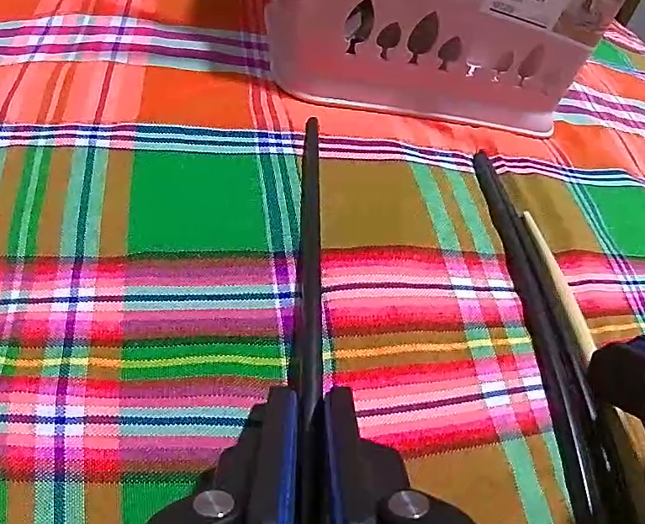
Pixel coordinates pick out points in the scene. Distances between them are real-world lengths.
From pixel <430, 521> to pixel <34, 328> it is 10.6 cm.
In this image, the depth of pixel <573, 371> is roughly 15.1 cm.
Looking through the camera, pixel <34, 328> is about 12.0 cm away.
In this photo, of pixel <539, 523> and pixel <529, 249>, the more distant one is pixel <529, 249>.
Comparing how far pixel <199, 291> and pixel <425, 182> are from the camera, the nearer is pixel <199, 291>.
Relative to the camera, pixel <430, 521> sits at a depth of 7.3 cm.
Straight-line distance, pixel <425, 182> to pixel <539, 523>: 12.4 cm.
